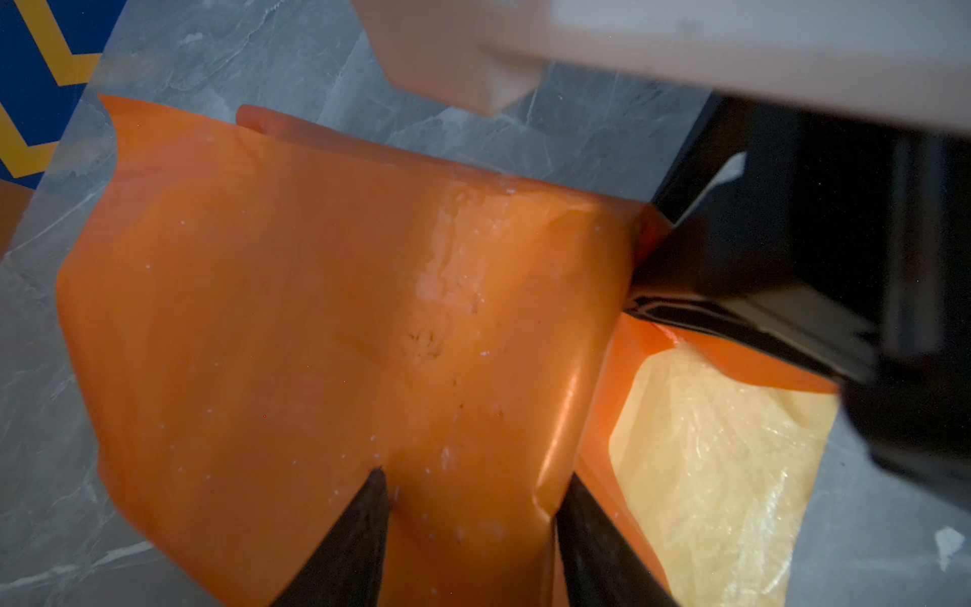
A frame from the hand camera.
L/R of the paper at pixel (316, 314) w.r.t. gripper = left
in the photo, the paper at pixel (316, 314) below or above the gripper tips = above
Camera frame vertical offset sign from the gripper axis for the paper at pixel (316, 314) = up
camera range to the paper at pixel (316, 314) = 115 mm
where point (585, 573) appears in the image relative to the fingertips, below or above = below
